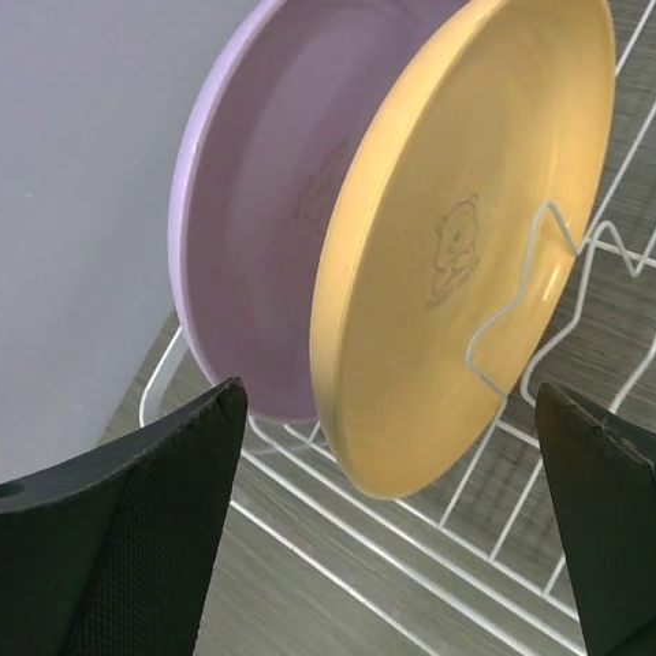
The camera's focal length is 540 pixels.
Quick one: in the image, is the lilac plate at (x=293, y=92) right of the yellow plate at (x=491, y=129) or left of it?
Answer:
left
If the gripper travels 0.06 meters the way it's pointing, do its fingertips pass the point level with the lilac plate at (x=293, y=92)? Return a boolean.
Answer:
false
